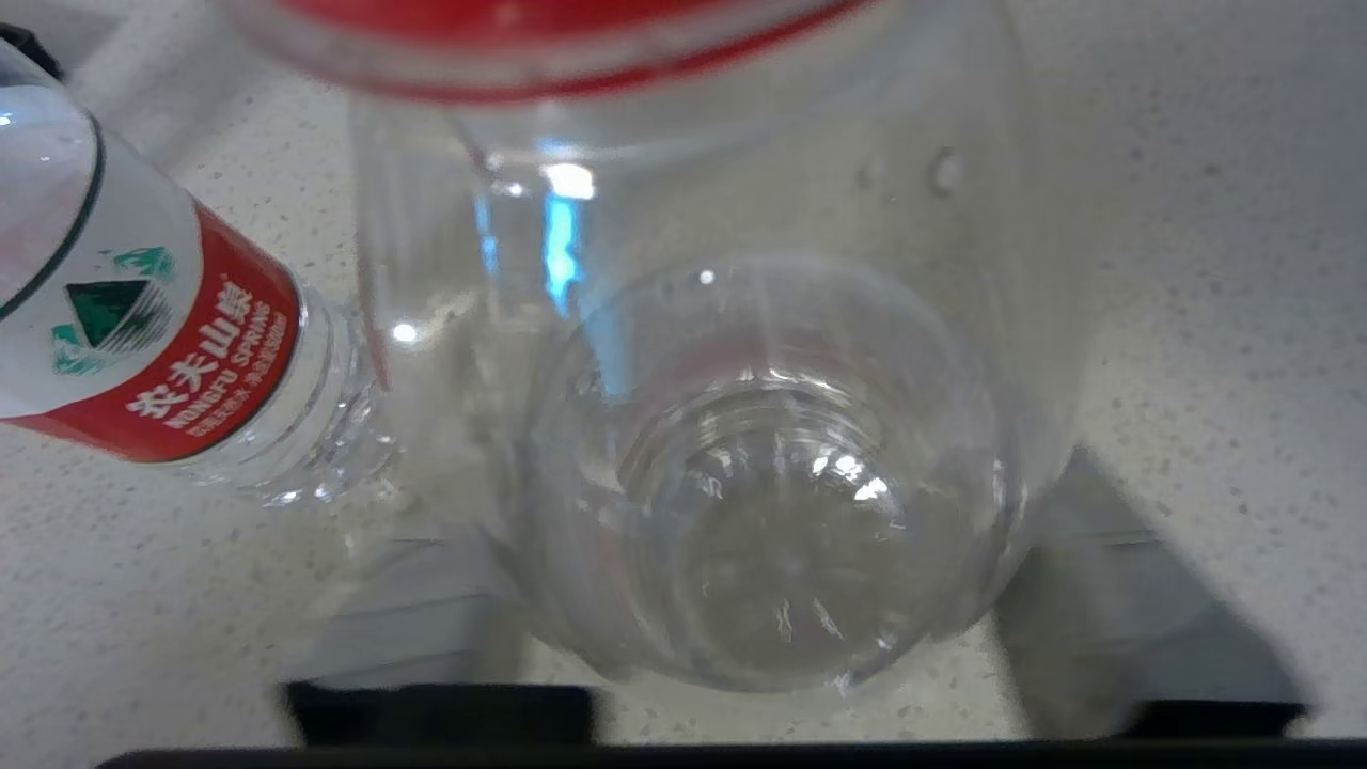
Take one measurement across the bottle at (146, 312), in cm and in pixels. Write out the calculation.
True size ~ 5.6 cm
Endpoints: (49, 435), (219, 220)
Apparent size = sqrt((219 - 49)**2 + (435 - 220)**2) = 274 px
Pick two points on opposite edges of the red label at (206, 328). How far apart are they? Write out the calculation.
True size ~ 5.5 cm
Endpoints: (101, 448), (269, 257)
Apparent size = sqrt((269 - 101)**2 + (448 - 257)**2) = 254 px
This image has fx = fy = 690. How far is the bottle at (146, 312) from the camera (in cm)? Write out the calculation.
Distance = focal length * true size / apparent size = 690 * 5.6 / 274 = 14.1 cm
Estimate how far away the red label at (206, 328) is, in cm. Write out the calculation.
Distance = focal length * true size / apparent size = 690 * 5.5 / 254 = 14.9 cm
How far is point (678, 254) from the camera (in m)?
0.211
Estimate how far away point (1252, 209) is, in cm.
21.0
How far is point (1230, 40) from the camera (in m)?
0.235
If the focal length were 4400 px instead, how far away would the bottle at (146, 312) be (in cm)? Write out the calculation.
Distance = focal length * true size / apparent size = 4400 * 5.6 / 274 = 89.9 cm
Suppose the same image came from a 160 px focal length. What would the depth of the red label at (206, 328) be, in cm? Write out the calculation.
Distance = focal length * true size / apparent size = 160 * 5.5 / 254 = 3.5 cm
